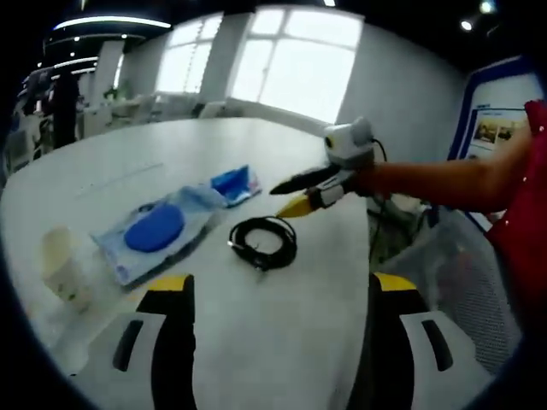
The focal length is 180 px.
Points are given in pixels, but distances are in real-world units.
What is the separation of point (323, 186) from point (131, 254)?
291 mm

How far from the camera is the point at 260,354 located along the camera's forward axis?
0.135 m

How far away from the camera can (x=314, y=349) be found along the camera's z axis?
0.490 feet

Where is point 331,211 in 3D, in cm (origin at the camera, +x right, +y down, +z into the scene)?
(12.7, 3.0, 44.4)

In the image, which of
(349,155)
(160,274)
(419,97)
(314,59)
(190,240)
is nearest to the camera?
(160,274)

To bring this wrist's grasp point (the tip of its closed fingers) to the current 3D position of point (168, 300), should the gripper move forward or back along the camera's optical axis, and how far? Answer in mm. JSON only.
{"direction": "back", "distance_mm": 56}

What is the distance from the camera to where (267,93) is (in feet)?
7.429

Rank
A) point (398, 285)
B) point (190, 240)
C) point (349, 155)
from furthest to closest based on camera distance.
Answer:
point (349, 155) → point (190, 240) → point (398, 285)

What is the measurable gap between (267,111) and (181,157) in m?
2.156

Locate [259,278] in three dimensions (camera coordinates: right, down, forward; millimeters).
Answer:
(-29, 105, 226)

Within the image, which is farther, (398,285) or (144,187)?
(144,187)

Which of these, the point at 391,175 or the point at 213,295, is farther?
the point at 391,175

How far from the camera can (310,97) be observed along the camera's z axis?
207.0 centimetres

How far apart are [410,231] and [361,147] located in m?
1.725

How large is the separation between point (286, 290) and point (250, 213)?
0.574 ft

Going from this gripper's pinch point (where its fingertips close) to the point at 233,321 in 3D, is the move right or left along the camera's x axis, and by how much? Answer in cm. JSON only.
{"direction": "left", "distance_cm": 4.9}

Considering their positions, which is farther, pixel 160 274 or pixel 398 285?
pixel 160 274

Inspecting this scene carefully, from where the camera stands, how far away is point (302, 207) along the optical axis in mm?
250

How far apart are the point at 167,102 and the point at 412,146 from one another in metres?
3.447

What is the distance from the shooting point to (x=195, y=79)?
2539 mm

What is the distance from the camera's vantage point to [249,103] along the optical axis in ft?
7.820

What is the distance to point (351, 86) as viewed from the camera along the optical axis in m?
1.772

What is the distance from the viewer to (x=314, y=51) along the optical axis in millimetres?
1769

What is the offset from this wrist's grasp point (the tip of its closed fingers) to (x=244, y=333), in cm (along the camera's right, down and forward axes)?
(-3.7, 9.3, 2.8)

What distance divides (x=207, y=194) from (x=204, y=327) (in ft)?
0.730

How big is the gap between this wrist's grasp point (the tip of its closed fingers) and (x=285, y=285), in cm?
12.0

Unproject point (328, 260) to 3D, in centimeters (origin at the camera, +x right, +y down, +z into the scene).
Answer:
(8.1, 10.4, 28.9)
